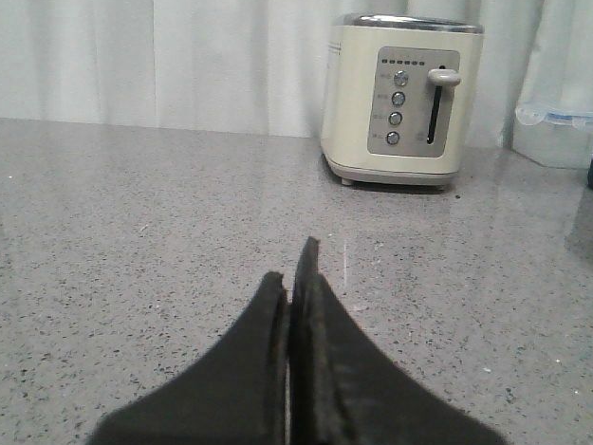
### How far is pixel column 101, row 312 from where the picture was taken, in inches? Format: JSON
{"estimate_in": 11.1}

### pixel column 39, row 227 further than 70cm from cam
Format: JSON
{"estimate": false}

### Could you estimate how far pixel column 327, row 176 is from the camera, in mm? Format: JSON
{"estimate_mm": 558}

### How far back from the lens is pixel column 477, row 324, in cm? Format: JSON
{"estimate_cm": 29.2}

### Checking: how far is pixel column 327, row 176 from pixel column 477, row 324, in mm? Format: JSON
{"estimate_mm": 300}

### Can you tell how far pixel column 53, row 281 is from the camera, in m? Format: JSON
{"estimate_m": 0.310}

